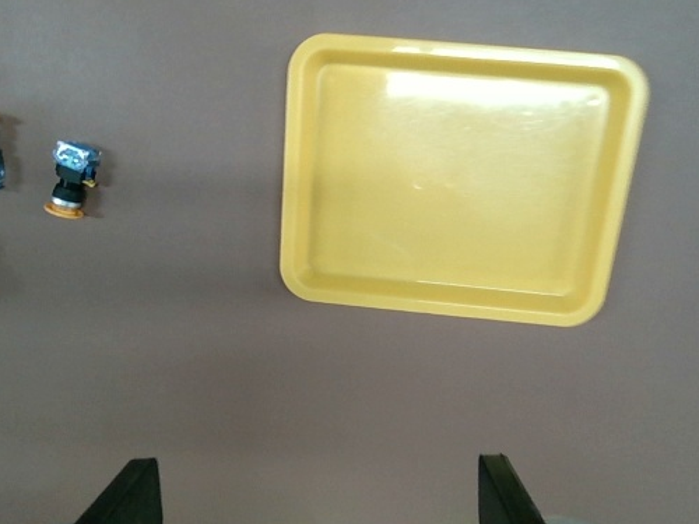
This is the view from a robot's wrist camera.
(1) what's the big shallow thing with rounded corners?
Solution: it's an empty yellow tray.
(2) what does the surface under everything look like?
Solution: a plain grayish-brown flat surface
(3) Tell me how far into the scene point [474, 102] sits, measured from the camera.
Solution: I'd estimate 53 cm.
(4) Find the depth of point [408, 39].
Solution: Roughly 50 cm from the viewpoint.
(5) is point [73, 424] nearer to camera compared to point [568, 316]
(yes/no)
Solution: no
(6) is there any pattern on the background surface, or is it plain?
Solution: it looks plain, with just some soft shadows on it.
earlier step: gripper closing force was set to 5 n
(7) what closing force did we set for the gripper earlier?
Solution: the gripper closing force was set to 5 n.
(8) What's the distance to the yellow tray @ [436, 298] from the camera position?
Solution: The yellow tray @ [436, 298] sits about 57 cm away.
